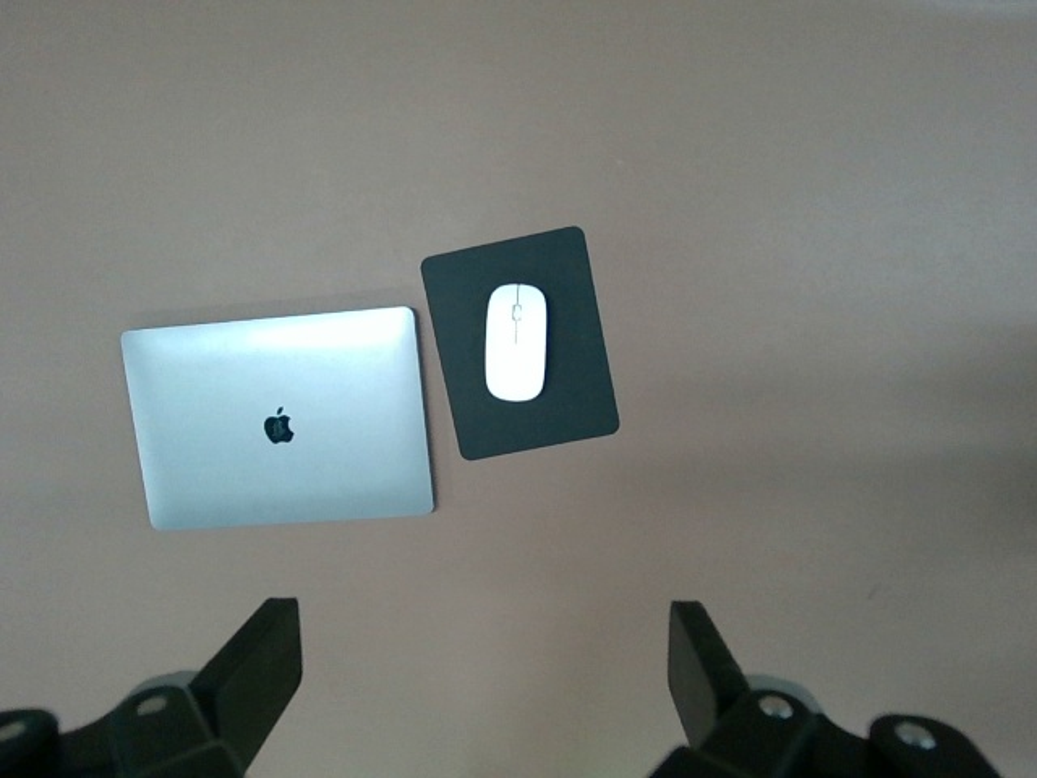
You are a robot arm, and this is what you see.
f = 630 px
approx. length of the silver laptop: 30.4 centimetres.
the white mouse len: 11.3 centimetres.
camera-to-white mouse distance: 60.5 centimetres.
